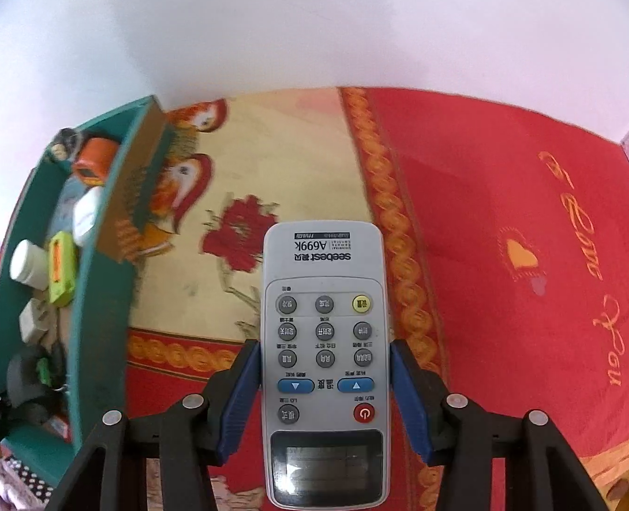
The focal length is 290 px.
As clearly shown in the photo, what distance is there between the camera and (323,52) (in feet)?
0.69

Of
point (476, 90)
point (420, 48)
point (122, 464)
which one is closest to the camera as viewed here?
point (122, 464)

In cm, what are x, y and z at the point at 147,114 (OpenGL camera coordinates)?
(-14.1, 12.1, -19.3)

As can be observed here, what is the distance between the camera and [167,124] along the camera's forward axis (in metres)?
0.23

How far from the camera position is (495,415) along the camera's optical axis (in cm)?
6.4

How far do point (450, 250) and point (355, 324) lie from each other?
0.10 meters

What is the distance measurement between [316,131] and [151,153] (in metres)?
0.14

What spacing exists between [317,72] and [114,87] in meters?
0.22

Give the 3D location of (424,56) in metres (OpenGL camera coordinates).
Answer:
(0.097, 0.183, -0.203)

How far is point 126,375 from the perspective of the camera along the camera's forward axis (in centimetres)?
16.1

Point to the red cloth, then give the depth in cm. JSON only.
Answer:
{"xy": [514, 332], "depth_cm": 14.8}

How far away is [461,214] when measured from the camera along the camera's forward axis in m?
0.18

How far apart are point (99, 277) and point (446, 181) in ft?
0.82

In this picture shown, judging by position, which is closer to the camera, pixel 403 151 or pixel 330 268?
pixel 330 268

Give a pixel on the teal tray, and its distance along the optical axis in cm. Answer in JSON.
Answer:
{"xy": [93, 313], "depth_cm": 13.8}

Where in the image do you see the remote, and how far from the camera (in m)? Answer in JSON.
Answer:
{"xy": [326, 365], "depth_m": 0.104}

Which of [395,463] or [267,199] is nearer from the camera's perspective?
[395,463]

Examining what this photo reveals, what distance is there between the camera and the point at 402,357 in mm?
96

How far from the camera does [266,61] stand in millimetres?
221

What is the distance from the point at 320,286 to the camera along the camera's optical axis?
11.4cm
